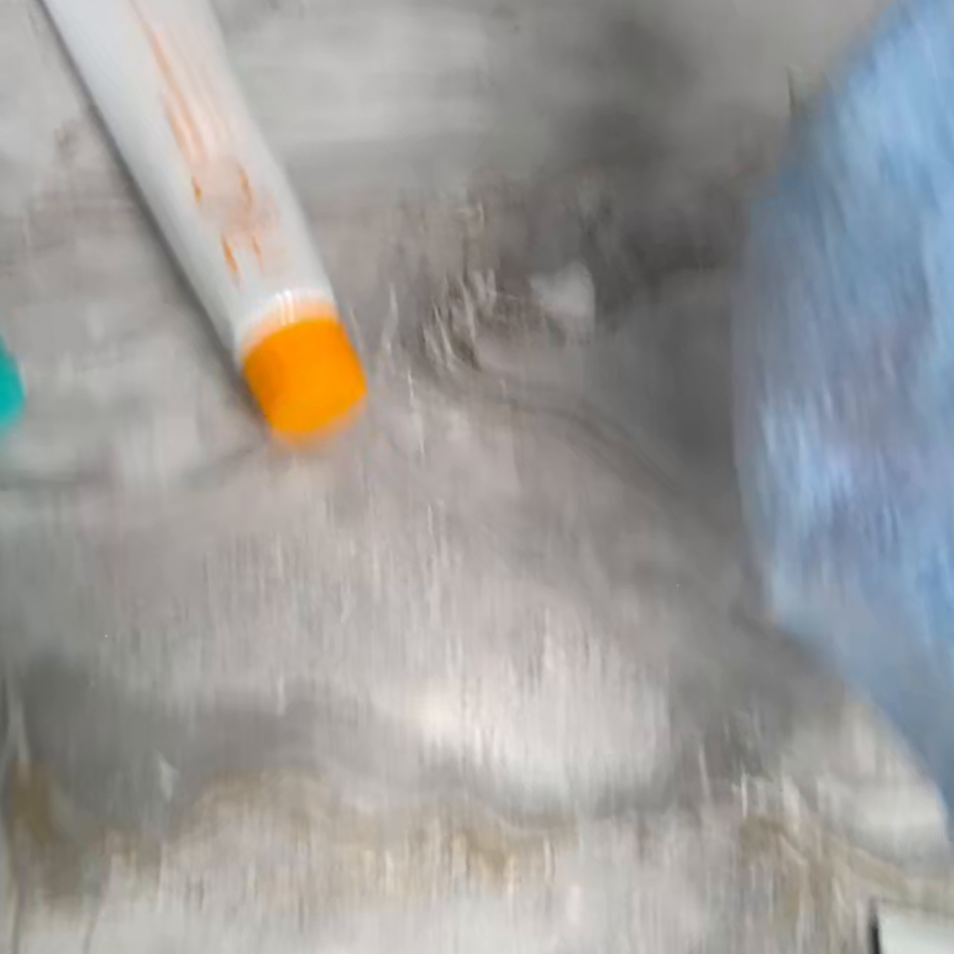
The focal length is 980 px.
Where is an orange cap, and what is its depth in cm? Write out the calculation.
Location: (308, 386)
Edge pixels: (257, 401), (355, 355)
Size in the image = √((355 − 257)² + (401 − 355)²) = 108 px
True size ≈ 2.6 cm
Distance = focal length × true size / size in the image = 980 × 2.6 / 108 = 23.6 cm
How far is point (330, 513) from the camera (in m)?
0.254
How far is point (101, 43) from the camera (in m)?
0.282
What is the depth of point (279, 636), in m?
0.240
